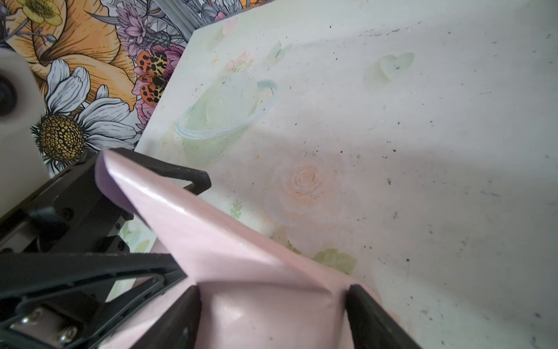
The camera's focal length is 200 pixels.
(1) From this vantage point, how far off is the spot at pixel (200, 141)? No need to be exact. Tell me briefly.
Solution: Maybe 386mm.
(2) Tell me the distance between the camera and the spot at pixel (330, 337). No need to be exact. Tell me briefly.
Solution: I'd say 86mm.
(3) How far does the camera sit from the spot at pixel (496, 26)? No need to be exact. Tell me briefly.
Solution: 183mm, roughly.
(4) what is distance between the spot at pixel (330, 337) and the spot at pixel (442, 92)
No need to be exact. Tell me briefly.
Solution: Best guess: 226mm.
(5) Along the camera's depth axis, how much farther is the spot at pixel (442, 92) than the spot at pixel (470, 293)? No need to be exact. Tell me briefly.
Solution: Around 50mm, I think.
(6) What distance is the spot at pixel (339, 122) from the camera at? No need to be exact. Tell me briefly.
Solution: 237mm from the camera.
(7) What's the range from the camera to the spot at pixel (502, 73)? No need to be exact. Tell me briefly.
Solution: I'd say 170mm.
